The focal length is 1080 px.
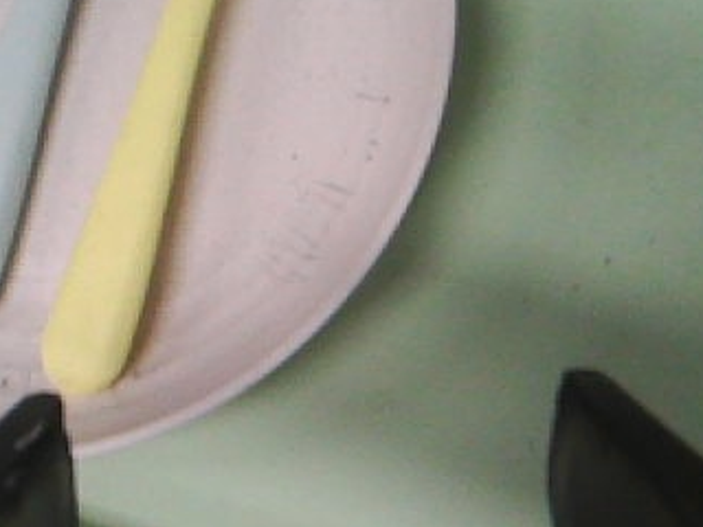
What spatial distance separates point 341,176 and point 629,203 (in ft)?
0.221

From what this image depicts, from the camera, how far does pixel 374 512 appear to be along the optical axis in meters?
0.251

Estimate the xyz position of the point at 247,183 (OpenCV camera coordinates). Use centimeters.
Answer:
(-2.5, -1.9, 25.6)

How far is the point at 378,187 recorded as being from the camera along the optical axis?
0.783 feet

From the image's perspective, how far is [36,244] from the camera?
0.840 ft

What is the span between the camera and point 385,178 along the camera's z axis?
0.782ft

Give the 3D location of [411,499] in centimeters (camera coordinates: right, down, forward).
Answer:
(1.3, 5.3, 25.1)

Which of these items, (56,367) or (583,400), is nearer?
(583,400)

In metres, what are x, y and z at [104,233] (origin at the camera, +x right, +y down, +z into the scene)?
(-0.057, -0.007, 0.246)

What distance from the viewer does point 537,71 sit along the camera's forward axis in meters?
0.259

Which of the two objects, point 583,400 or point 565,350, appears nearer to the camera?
point 583,400

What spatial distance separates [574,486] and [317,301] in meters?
0.127

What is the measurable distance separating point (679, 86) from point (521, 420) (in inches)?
3.41

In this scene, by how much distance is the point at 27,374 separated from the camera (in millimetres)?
249

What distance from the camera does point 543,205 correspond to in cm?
25.6

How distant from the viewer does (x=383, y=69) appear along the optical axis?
0.816 ft

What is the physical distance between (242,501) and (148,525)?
2.2 cm

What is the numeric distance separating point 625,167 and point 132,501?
13.8 centimetres

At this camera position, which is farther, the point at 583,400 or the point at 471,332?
the point at 471,332

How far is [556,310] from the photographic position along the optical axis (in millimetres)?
254

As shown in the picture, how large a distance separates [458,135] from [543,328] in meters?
0.049
